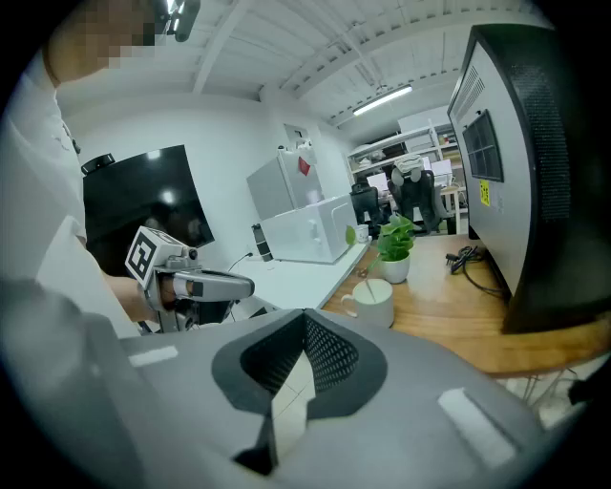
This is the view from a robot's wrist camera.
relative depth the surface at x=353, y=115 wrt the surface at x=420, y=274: 2.2 m.
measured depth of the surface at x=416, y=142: 2.8 m.
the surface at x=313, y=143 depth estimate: 2.1 m.
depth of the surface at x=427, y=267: 0.4 m.
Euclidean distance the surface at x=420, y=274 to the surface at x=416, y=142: 4.4 m.
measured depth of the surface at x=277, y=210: 1.3 m.
